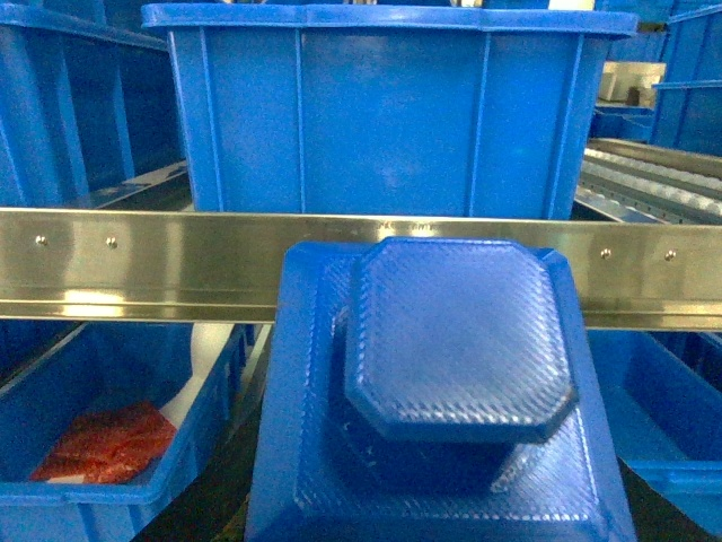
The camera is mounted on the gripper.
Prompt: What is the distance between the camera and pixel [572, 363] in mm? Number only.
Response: 61

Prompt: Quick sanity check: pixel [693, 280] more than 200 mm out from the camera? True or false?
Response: true

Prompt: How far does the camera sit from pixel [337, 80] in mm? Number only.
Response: 328

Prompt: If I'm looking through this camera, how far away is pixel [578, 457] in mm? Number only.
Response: 62

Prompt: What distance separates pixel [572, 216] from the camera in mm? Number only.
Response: 479

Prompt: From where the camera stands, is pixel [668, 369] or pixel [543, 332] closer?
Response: pixel [543, 332]

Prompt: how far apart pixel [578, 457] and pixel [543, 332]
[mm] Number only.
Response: 18

